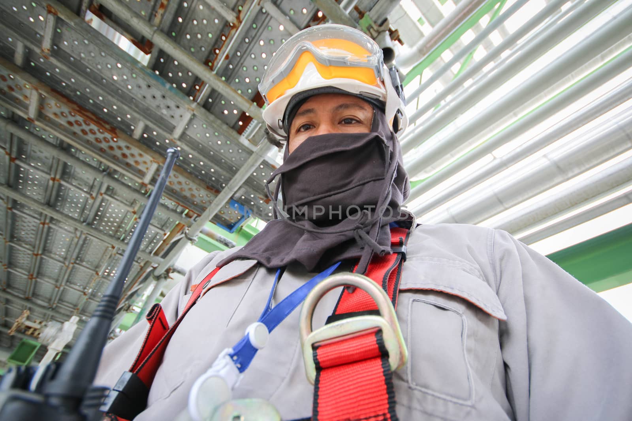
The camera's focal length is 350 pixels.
What's the depth to the safety harness buckle (inches)? No need to be exact.
Answer:
11in
What's the depth to the face covering cloth (inches)? No need to be exact.
Answer:
17in
What's the depth to the point at x=303, y=98 (inches)? No need to be exact.
Answer:
22in
What's the depth to the white safety helmet (inches)? No need to be exact.
Answer:
22in
